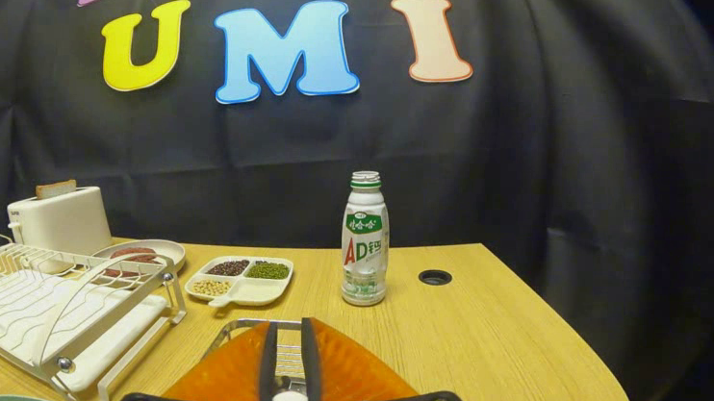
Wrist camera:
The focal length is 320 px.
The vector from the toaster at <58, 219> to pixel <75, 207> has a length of 59 mm.
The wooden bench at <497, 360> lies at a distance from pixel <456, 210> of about 514 mm.
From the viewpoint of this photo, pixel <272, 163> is 709 mm away.
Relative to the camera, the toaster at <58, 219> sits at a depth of 379 mm.
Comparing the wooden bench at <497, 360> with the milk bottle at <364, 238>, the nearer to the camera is the wooden bench.
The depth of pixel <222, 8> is 631 mm.
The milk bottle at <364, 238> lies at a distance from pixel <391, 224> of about 370 mm.
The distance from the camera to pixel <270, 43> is 661 mm.
